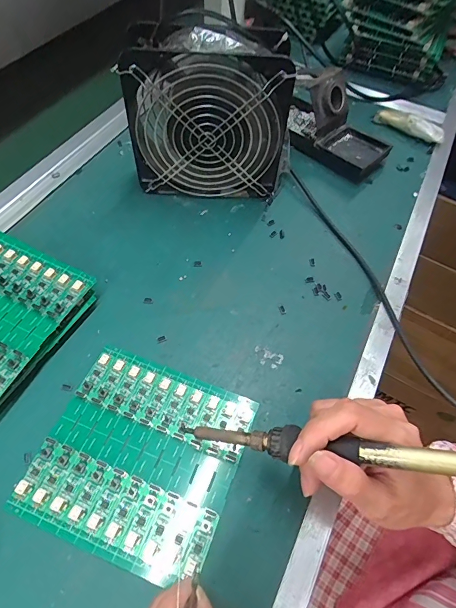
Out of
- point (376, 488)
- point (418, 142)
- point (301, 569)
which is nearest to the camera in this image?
point (376, 488)

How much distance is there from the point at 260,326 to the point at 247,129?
187 mm

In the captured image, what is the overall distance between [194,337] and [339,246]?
0.609ft

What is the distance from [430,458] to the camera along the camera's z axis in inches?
8.31

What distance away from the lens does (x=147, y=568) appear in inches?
9.62

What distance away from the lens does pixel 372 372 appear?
12.74 inches

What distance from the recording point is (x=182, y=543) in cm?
25.3

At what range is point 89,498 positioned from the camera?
0.865ft

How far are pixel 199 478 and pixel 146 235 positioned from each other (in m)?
0.241

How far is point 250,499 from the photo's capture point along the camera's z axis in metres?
0.270

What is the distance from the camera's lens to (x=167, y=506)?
0.264 metres

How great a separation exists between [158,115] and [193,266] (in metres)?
0.143

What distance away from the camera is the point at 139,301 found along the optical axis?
35.3 cm

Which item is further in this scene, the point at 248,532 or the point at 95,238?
the point at 95,238

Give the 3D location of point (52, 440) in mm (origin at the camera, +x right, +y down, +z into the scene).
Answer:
(-130, 101, 281)

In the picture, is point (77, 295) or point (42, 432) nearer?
point (42, 432)

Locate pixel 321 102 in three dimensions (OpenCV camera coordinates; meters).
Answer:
(0.107, -0.231, 0.434)

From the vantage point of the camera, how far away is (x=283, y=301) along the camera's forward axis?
0.364m

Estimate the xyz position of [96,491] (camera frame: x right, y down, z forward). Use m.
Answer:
(-0.092, 0.132, 0.267)

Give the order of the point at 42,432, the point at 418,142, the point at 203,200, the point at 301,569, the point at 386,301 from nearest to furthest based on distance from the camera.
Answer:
the point at 301,569, the point at 42,432, the point at 386,301, the point at 203,200, the point at 418,142

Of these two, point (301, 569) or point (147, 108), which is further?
point (147, 108)

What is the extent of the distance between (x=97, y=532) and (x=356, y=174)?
1.423 feet

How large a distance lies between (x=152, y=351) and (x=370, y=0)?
568 mm
